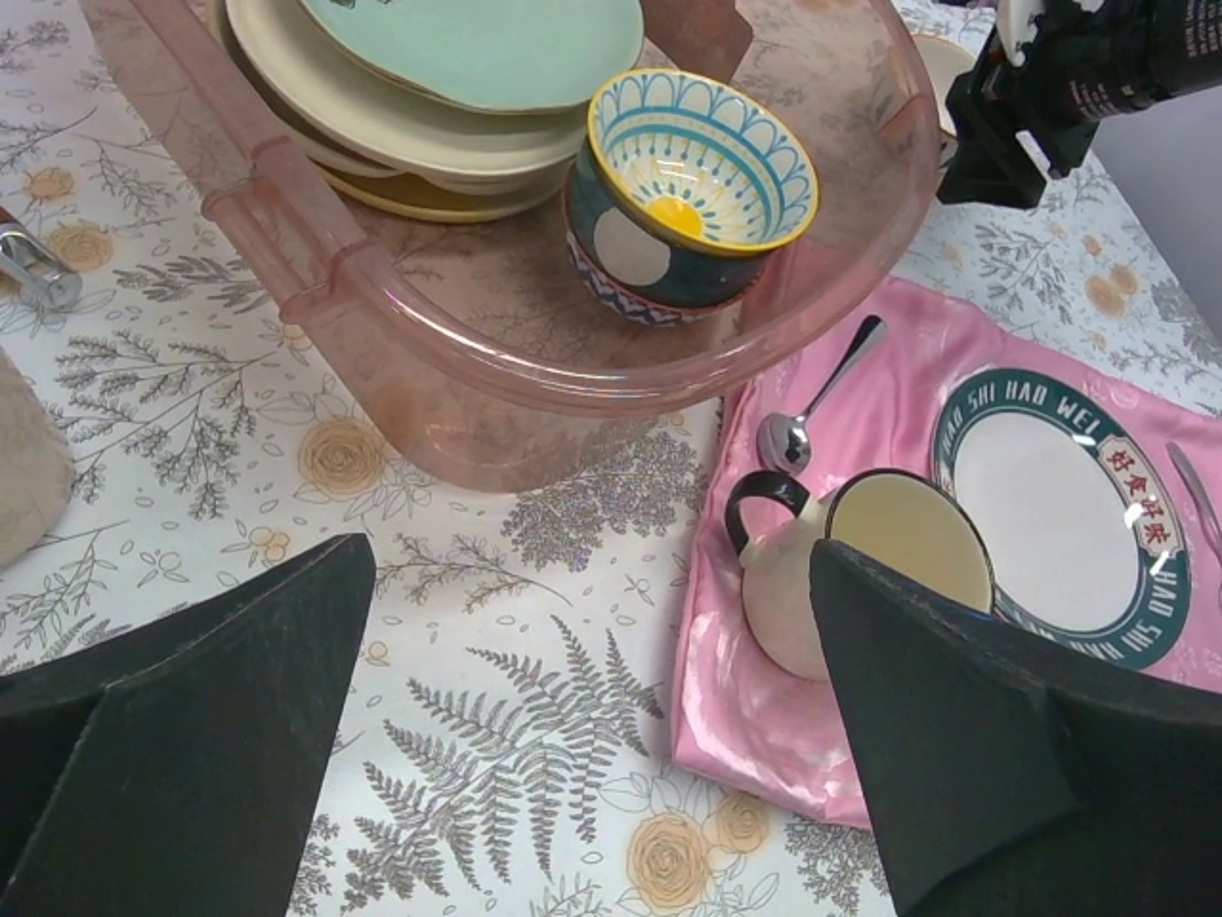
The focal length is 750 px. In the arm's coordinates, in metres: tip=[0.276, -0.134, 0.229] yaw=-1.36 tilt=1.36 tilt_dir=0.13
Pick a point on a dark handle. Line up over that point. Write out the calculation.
Dark handle: at (770, 486)
Where the gripper would land: (433, 709)
Offset right in the picture ≈ 0.128 m
Offset up in the picture ≈ 0.092 m
Picture right, in the arm's axes = (cos(yaw), sin(yaw)) = (cos(-1.36), sin(-1.36)) = (0.209, -0.978)
Picture up, in the arm's axes = (-sin(yaw), cos(yaw)) = (0.978, 0.209)
Move = offset right · picture right + offset up · picture up = 0.128 · (0.209, -0.978) + 0.092 · (0.978, 0.209) = (0.117, -0.106) m
Target = tip + move = (0.276, -0.134) + (0.117, -0.106) = (0.393, -0.240) m
Distance to move = √(0.117² + (-0.106)²) = 0.158 m
Lined up before the move (within 0.02 m)? 0.158 ≥ 0.02, so no
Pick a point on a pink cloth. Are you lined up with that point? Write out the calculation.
Pink cloth: at (753, 726)
Where the gripper would land: (433, 709)
Offset right in the picture ≈ 0.147 m
Offset up in the picture ≈ -0.002 m
Picture right, in the arm's axes = (cos(yaw), sin(yaw)) = (cos(-1.36), sin(-1.36)) = (0.209, -0.978)
Picture up, in the arm's axes = (-sin(yaw), cos(yaw)) = (0.978, 0.209)
Move = offset right · picture right + offset up · picture up = 0.147 · (0.209, -0.978) + (-0.002) · (0.978, 0.209) = (0.029, -0.144) m
Target = tip + move = (0.276, -0.134) + (0.029, -0.144) = (0.305, -0.278) m
Distance to move = √(0.029² + (-0.144)²) = 0.147 m
Lined up (within 0.02 m)? 0.147 ≥ 0.02, so no
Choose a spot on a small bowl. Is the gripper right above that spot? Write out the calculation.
Small bowl: at (701, 163)
Where the gripper would land: (433, 709)
Offset right in the picture ≈ 0.106 m
Offset up in the picture ≈ 0.284 m
Picture right, in the arm's axes = (cos(yaw), sin(yaw)) = (cos(-1.36), sin(-1.36)) = (0.209, -0.978)
Picture up, in the arm's axes = (-sin(yaw), cos(yaw)) = (0.978, 0.209)
Move = offset right · picture right + offset up · picture up = 0.106 · (0.209, -0.978) + 0.284 · (0.978, 0.209) = (0.300, -0.044) m
Target = tip + move = (0.276, -0.134) + (0.300, -0.044) = (0.576, -0.178) m
Distance to move = √(0.300² + (-0.044)²) = 0.303 m
Lined up (within 0.02 m)? 0.303 ≥ 0.02, so no
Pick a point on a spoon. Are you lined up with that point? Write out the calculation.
Spoon: at (783, 444)
Where the gripper would land: (433, 709)
Offset right in the picture ≈ 0.174 m
Offset up in the picture ≈ 0.147 m
Picture right, in the arm's axes = (cos(yaw), sin(yaw)) = (cos(-1.36), sin(-1.36)) = (0.209, -0.978)
Picture up, in the arm's axes = (-sin(yaw), cos(yaw)) = (0.978, 0.209)
Move = offset right · picture right + offset up · picture up = 0.174 · (0.209, -0.978) + 0.147 · (0.978, 0.209) = (0.180, -0.139) m
Target = tip + move = (0.276, -0.134) + (0.180, -0.139) = (0.456, -0.273) m
Distance to move = √(0.180² + (-0.139)²) = 0.227 m
Lined up (within 0.02 m)? 0.227 ≥ 0.02, so no
